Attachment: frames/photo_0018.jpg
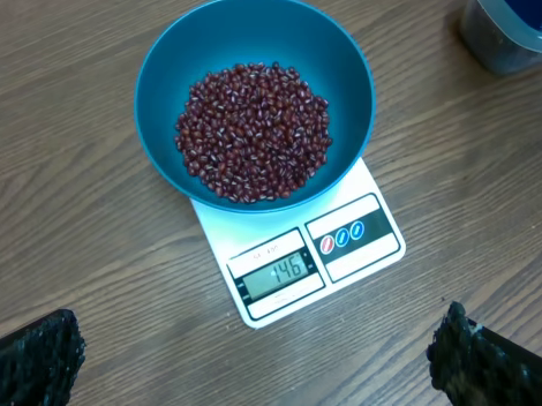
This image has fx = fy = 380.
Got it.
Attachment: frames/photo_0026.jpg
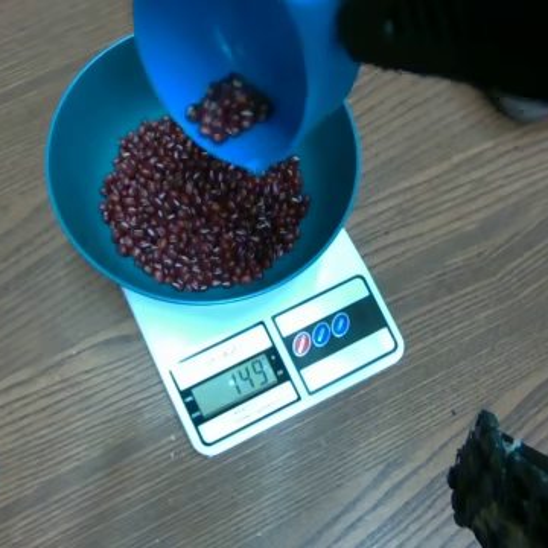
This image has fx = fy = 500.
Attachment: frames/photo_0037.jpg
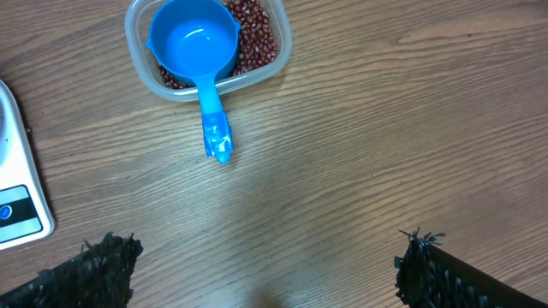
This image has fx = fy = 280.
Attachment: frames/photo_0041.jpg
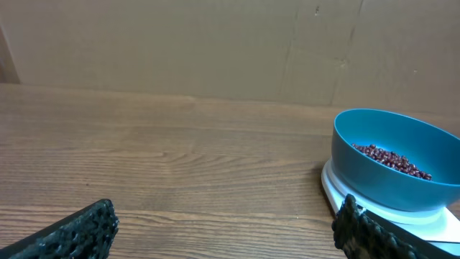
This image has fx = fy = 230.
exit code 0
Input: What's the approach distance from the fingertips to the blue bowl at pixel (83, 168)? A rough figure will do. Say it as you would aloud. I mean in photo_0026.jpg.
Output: twenty-two centimetres
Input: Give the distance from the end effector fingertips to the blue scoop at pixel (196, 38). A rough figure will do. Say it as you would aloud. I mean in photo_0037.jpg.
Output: thirty centimetres
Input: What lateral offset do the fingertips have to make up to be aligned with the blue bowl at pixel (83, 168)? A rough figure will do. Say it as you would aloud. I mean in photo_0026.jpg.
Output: nine centimetres to the left
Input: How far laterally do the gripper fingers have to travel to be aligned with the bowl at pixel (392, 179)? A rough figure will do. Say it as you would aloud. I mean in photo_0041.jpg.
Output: seventeen centimetres to the right
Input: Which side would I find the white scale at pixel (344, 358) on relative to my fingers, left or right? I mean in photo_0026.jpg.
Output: right
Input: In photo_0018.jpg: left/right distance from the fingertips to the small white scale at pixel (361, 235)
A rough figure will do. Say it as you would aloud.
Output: eight centimetres to the right
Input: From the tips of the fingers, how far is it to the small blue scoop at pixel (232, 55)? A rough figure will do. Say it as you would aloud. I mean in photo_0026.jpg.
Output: sixteen centimetres
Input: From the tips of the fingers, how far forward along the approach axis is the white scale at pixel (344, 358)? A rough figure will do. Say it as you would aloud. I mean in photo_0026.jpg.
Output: twenty centimetres
